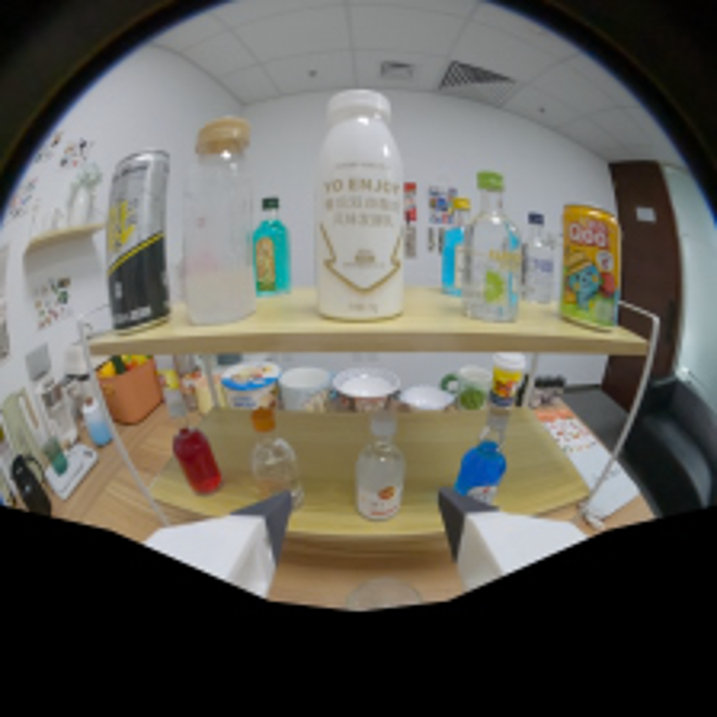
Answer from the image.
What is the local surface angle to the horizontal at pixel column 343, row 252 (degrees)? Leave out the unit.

89

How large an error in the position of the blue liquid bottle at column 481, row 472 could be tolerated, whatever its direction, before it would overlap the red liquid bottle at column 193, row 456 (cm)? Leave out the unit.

21

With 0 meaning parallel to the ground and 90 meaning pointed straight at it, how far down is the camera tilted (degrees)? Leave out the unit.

22

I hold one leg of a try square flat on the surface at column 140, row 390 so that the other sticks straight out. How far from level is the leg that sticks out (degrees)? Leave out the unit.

7

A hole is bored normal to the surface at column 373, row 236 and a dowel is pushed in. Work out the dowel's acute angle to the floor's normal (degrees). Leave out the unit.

89

